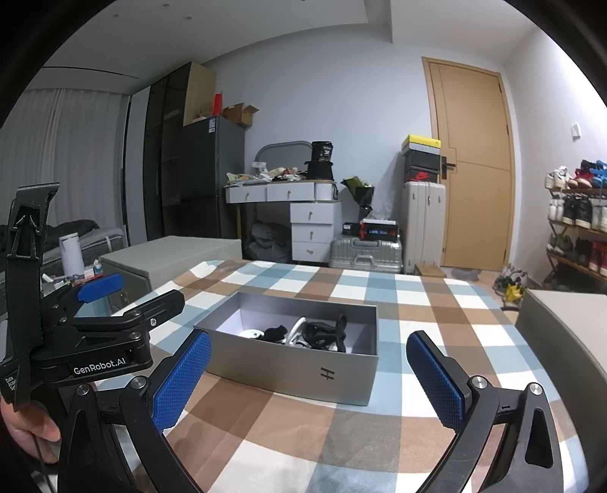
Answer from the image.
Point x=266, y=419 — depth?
17.5 cm

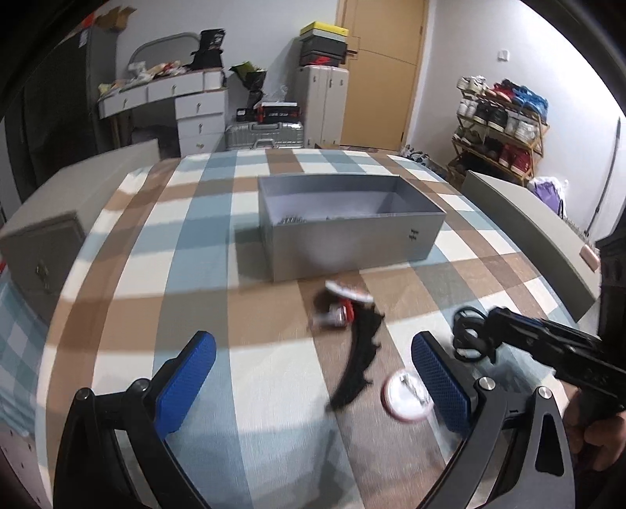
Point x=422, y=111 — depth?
186.7 cm

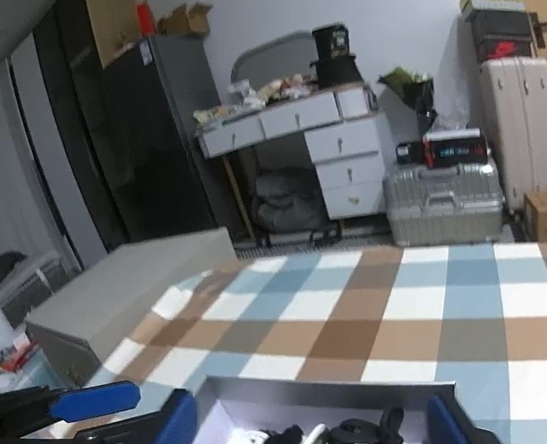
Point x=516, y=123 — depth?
118.9 cm

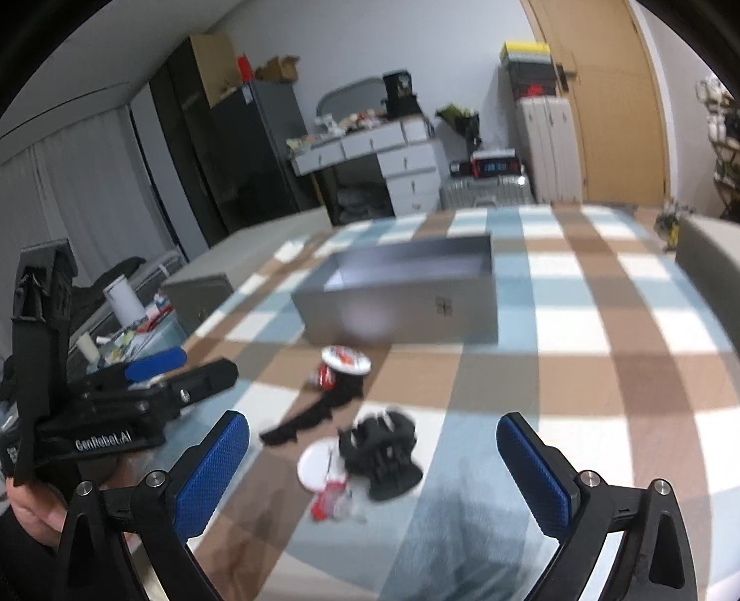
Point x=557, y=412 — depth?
15.6 cm

